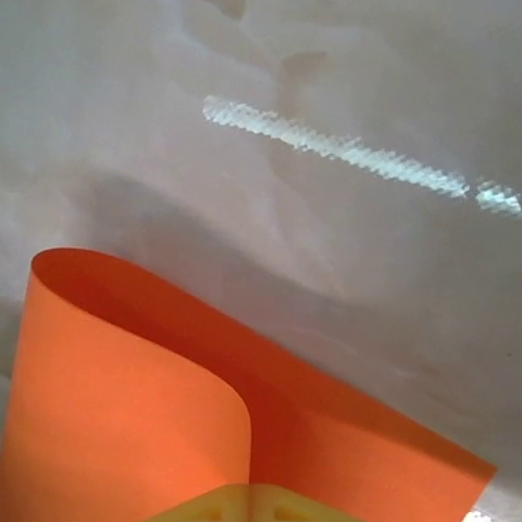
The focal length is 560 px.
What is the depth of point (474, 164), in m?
0.086
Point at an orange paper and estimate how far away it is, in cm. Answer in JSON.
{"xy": [151, 401], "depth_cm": 11.0}
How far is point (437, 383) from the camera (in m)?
0.097
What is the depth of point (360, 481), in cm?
10.3
